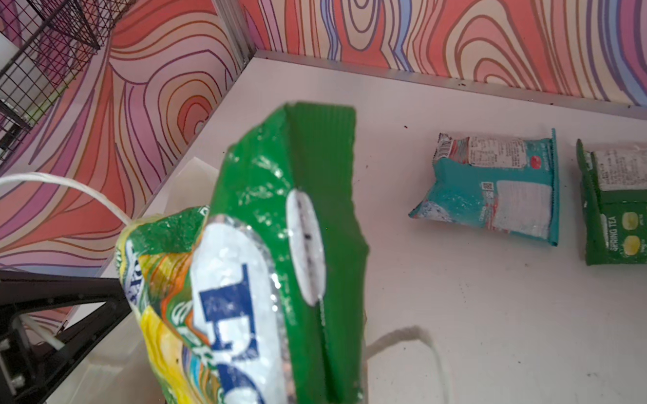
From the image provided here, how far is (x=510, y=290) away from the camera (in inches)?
15.88

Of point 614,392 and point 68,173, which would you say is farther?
point 68,173

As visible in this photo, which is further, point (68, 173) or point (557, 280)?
point (68, 173)

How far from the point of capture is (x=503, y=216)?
41.6cm

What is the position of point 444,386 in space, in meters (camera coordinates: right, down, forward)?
(0.121, 0.180, 0.358)

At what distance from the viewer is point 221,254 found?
6.3cm

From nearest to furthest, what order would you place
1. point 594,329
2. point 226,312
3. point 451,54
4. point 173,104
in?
point 226,312 → point 594,329 → point 451,54 → point 173,104

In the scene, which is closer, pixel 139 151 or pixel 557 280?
pixel 557 280

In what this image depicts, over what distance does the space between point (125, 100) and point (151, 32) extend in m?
0.118

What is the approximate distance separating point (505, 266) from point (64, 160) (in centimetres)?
64.1

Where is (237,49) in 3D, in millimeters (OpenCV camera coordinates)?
(-198, -315, 729)

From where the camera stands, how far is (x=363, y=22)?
59.6 cm

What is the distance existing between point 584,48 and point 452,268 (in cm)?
31.3

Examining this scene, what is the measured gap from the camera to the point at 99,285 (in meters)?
0.171

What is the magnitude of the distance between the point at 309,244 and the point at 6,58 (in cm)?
38.7

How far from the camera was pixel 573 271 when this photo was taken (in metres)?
0.405

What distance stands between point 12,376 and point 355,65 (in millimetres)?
641

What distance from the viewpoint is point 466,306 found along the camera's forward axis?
40.0cm

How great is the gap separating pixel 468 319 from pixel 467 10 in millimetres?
388

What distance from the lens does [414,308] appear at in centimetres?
40.7

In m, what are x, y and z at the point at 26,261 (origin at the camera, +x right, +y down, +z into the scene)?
(-0.488, 0.089, 0.450)

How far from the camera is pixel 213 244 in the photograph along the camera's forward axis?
6.4 cm

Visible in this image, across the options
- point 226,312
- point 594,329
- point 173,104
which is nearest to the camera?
point 226,312
